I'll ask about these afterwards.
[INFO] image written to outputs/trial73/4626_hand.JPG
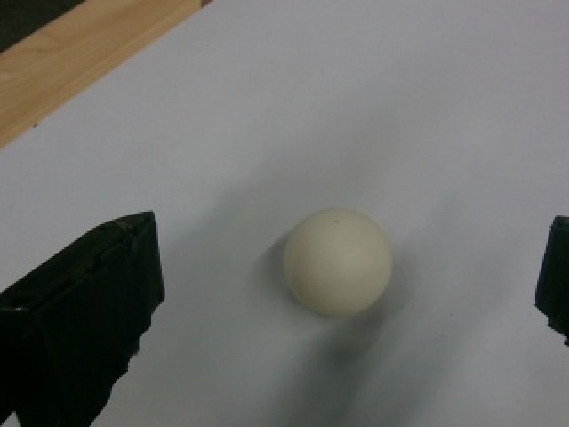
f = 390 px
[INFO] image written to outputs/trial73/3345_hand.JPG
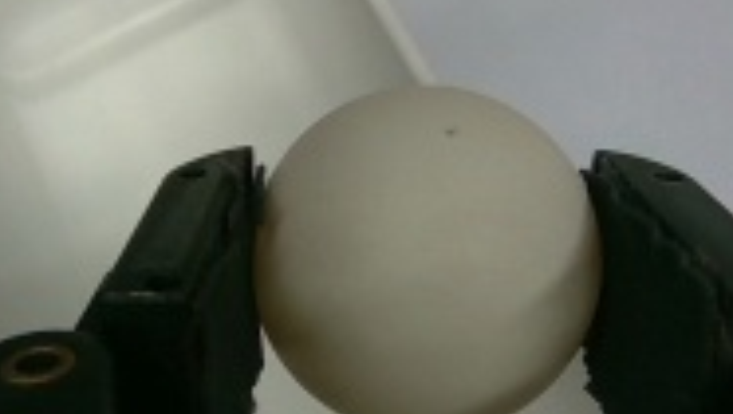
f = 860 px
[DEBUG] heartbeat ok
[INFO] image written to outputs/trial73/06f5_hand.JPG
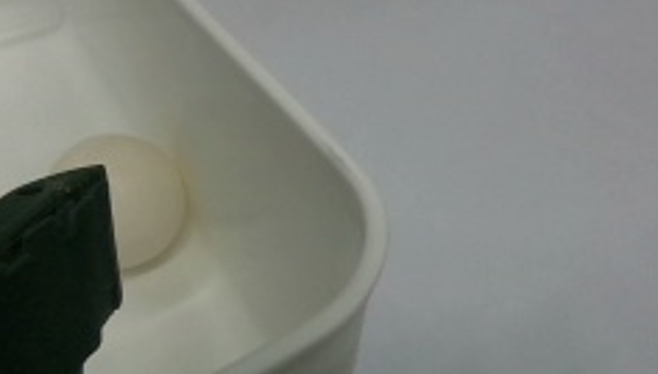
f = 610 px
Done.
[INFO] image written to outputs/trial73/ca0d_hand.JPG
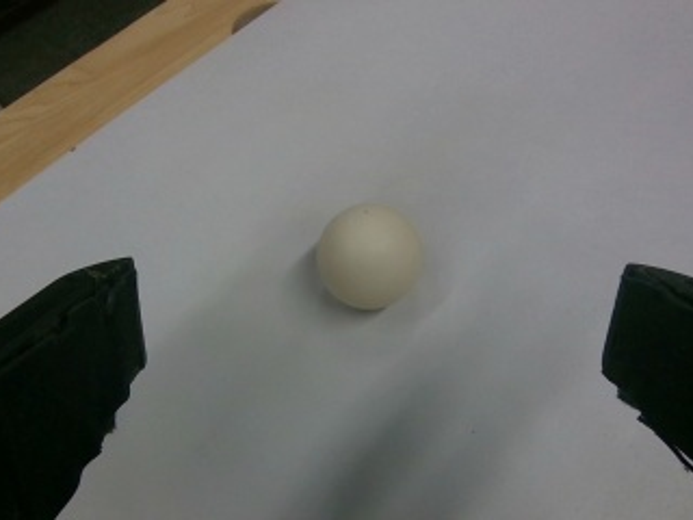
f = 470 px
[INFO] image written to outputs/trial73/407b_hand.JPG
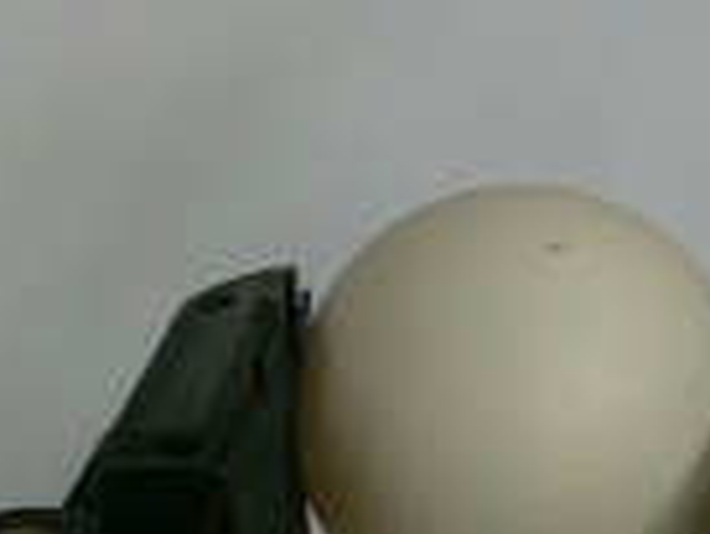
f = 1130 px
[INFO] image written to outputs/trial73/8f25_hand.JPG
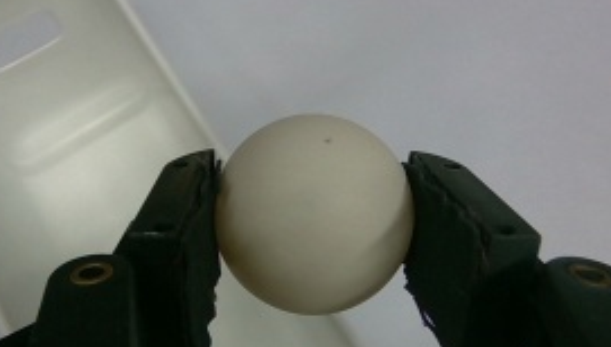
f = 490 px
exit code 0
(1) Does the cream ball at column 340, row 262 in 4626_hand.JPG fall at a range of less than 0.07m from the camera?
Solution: No
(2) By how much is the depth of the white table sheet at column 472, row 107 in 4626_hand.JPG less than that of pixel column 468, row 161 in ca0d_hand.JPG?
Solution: 0.036m
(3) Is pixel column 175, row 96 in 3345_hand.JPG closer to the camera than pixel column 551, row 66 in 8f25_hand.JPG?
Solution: Yes
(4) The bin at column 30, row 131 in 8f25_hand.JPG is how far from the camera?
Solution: Roughly 0.265m
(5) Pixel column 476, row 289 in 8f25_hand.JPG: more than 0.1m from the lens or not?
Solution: No
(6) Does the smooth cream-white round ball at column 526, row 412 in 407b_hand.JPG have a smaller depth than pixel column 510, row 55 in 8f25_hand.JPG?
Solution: Yes
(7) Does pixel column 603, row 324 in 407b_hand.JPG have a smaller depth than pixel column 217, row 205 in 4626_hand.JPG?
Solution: Yes
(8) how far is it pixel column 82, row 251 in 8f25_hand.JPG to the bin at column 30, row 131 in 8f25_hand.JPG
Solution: Roughly 0.076m
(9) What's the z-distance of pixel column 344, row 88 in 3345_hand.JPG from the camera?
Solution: Roughly 0.256m
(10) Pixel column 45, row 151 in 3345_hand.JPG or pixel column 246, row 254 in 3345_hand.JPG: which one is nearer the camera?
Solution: Pixel column 246, row 254 in 3345_hand.JPG
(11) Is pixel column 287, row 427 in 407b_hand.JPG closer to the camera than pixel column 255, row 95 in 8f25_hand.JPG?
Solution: Yes
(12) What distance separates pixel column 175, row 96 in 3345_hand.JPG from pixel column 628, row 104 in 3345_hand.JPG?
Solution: Roughly 0.135m
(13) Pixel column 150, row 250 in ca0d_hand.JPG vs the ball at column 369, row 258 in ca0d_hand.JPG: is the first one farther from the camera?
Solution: Yes
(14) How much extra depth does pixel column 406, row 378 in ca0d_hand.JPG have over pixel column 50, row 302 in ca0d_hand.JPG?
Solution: Roughly 0.109m
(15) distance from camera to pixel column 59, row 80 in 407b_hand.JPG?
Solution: Roughly 0.259m
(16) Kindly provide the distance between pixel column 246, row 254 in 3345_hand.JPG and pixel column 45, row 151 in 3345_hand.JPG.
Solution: Roughly 0.185m
